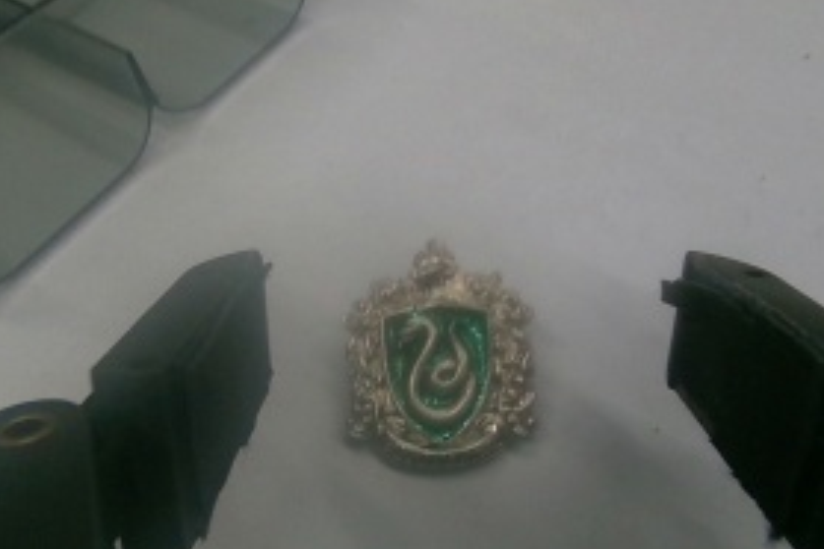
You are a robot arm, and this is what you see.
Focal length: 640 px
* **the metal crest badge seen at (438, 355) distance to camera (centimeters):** 11.8
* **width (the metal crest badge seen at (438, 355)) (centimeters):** 3.4
